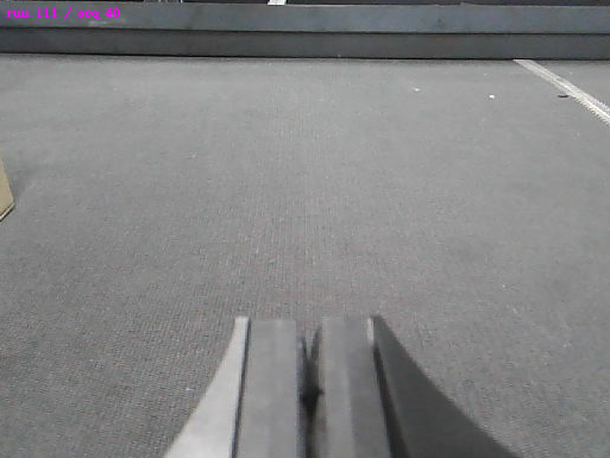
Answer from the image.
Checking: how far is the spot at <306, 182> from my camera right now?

0.530 m.

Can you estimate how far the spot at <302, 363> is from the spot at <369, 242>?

0.345 m.

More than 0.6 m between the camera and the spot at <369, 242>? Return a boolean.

False

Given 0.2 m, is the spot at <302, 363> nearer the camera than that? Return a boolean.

True

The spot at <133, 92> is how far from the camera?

0.775 m.

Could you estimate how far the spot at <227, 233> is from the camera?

0.448 m.

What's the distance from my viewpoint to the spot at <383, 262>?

0.414 m.

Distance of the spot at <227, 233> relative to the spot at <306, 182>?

0.112 m.

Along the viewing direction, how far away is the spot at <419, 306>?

0.371 m.

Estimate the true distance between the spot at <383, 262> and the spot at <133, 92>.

0.502 m.

